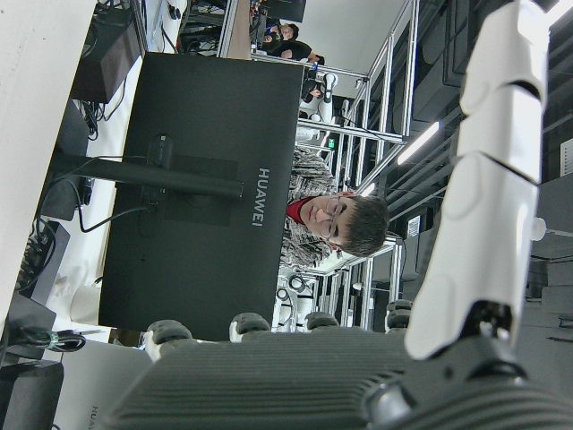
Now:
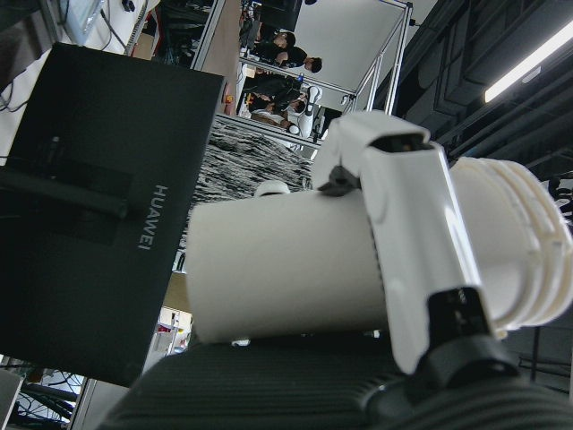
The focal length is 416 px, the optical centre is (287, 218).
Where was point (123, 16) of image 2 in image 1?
[170, 23]
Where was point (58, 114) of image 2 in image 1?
[161, 115]
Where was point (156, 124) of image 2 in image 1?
[250, 115]
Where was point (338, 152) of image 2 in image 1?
moved
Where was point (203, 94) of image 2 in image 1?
[288, 82]
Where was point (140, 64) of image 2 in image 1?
[226, 63]
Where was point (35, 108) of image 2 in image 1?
[139, 113]
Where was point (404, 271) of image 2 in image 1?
moved
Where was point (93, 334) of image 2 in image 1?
[222, 306]
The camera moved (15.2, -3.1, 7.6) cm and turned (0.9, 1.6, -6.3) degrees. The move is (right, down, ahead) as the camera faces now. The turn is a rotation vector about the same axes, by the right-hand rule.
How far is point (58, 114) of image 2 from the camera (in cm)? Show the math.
Match in image 1: (161, 115)
Lens distortion: small
Corrected for the turn = (161, 115) rotated by (-0.9, -1.6, 6.3) degrees = (161, 107)
Parallax in x = 161 - 58 = 103 px
Pixels from centre = 161 - 287 = -126 px
Depth = (focal length × move right - pixels from centre × move ahead) / parallax = (416 × 15.2 - (-126) × 7.6) / 103 = (6323.2 - (-957.6)) / 103 = 7280.8 / 103 = 70.7 cm
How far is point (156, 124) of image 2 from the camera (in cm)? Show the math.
Match in image 1: (250, 115)
Lens distortion: small
Corrected for the turn = (250, 115) rotated by (-0.9, -1.6, 6.3) degrees = (250, 118)
Parallax in x = 250 - 156 = 94 px
Pixels from centre = 250 - 287 = -37 px
Depth = (focal length × move right - pixels from centre × move ahead) / parallax = (416 × 15.2 - (-37) × 7.6) / 94 = (6323.2 - (-281.2)) / 94 = 6604.4 / 94 = 70.3 cm
